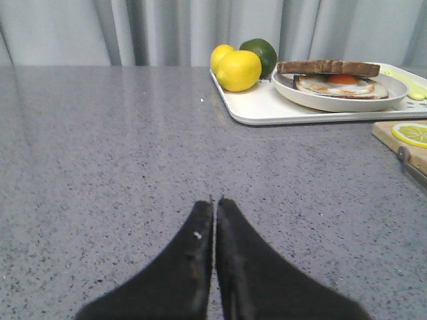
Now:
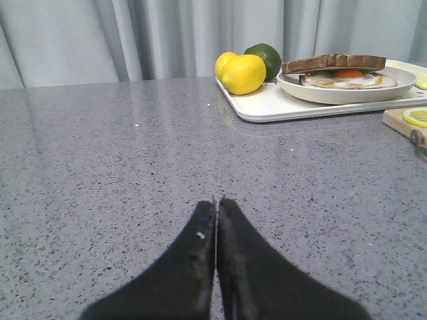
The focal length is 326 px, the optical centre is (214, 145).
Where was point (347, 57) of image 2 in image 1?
[342, 63]
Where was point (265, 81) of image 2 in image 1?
[259, 78]
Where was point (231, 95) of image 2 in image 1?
[225, 92]
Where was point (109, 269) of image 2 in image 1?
[99, 281]
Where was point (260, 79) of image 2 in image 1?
[255, 77]
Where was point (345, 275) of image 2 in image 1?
hidden
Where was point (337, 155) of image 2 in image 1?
[326, 167]
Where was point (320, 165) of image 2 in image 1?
[309, 177]
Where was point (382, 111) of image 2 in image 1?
[372, 121]
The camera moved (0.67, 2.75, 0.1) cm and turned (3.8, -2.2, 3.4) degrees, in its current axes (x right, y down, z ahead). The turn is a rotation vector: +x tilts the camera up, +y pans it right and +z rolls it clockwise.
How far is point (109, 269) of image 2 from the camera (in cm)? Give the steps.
In image 1: (99, 281)
Lens distortion: small
With the camera's turn undone = (99, 281) rotated by (-3.8, 2.2, -3.4) degrees = (119, 312)
Disparity in y = 312 − 269 = 43 px
Pixels from centre = 312 − 145 = 167 px
Depth = (focal length × move down − pixels from centre × move ahead) ÷ disparity = (326 × 2.75 − 167 × 0.1) ÷ 43 = (896.5 − 16.7) ÷ 43 = 879.8 ÷ 43 = 20.5 cm
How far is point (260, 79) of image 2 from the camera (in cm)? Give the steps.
In image 1: (255, 77)
Lens distortion: small
With the camera's turn undone = (255, 77) rotated by (-3.8, 2.2, -3.4) degrees = (264, 96)
Disparity in y = 96 − 79 = 17 px
Pixels from centre = 96 − 145 = -49 px
Depth = (focal length × move down − pixels from centre × move ahead) ÷ disparity = (326 × 2.75 − (-49) × 0.1) ÷ 17 = (896.5 − (-4.9)) ÷ 17 = 901.4 ÷ 17 = 53.0 cm
